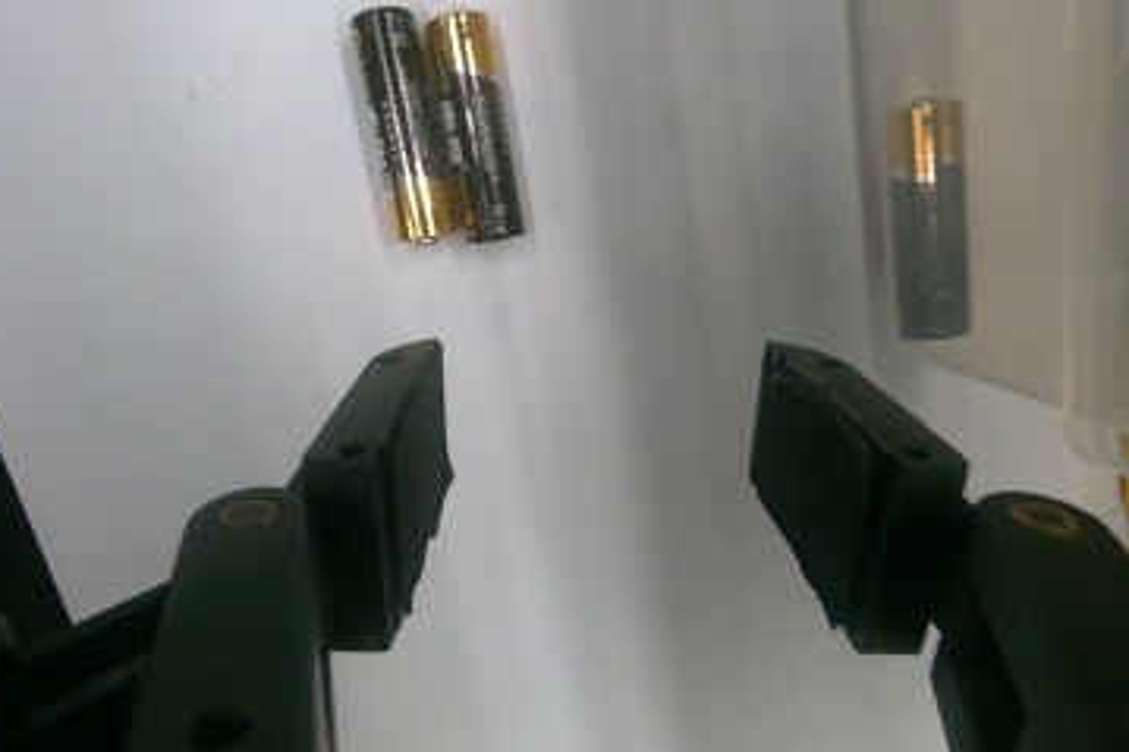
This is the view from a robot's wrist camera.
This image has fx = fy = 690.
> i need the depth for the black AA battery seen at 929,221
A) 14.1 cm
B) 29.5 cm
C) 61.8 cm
A) 14.1 cm
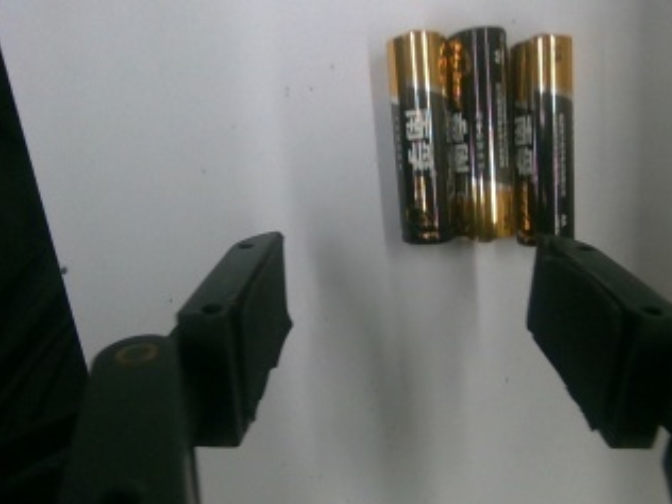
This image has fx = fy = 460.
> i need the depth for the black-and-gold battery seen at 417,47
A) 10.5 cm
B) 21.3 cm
A) 10.5 cm
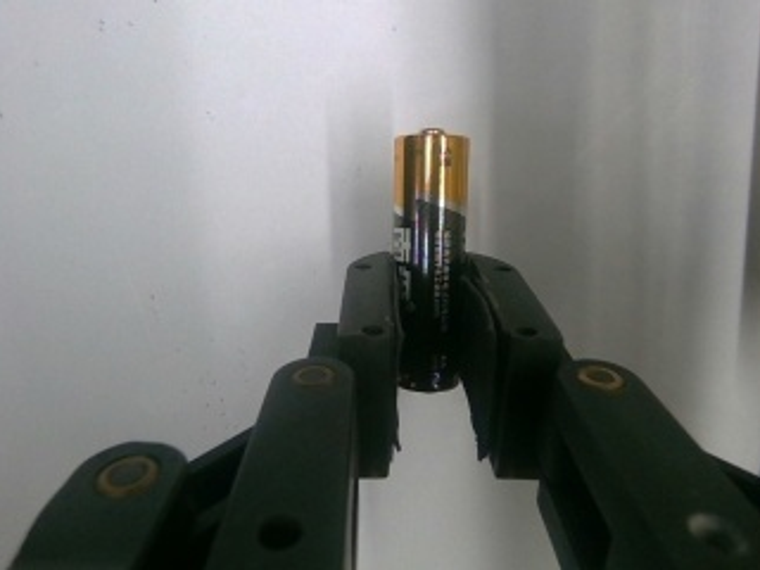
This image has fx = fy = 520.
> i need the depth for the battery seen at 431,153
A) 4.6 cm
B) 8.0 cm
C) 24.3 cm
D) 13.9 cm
B) 8.0 cm
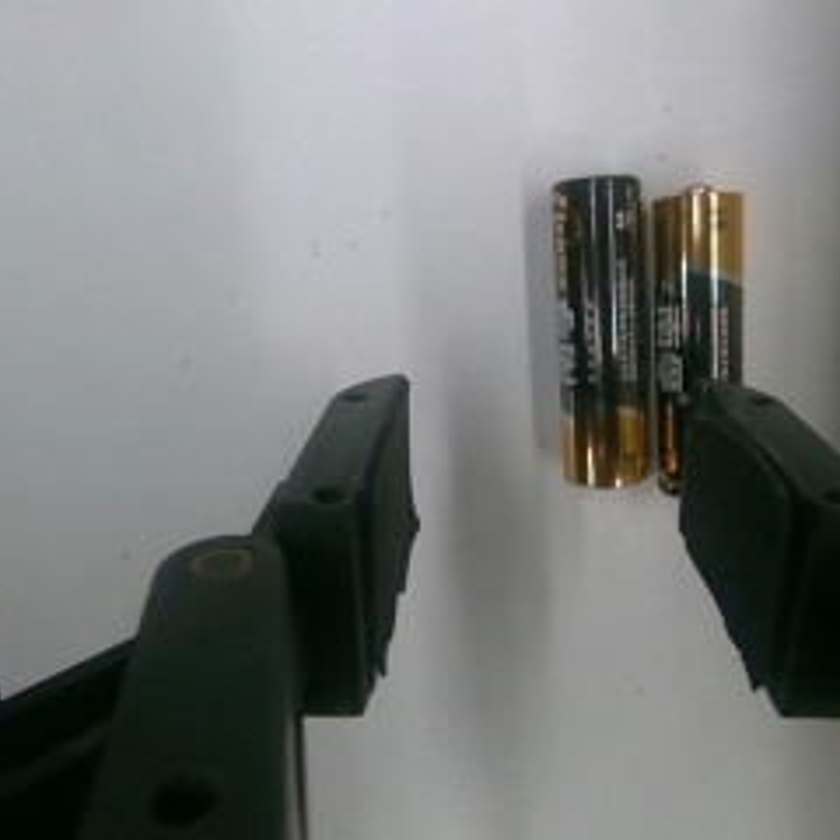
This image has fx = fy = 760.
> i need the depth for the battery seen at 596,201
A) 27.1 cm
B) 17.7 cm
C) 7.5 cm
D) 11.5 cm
D) 11.5 cm
